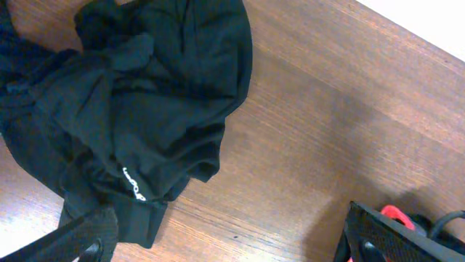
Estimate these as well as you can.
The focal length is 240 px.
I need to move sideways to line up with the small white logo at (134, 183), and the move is 11 cm to the left.
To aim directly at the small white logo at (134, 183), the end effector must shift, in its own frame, down.
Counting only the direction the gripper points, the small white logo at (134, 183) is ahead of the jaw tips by 15 cm.
